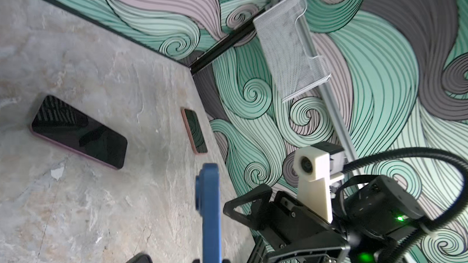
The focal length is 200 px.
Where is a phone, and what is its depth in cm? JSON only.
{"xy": [60, 123], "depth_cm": 30.7}
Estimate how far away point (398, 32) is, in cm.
56.0
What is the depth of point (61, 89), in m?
0.336
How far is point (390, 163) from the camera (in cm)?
60.7
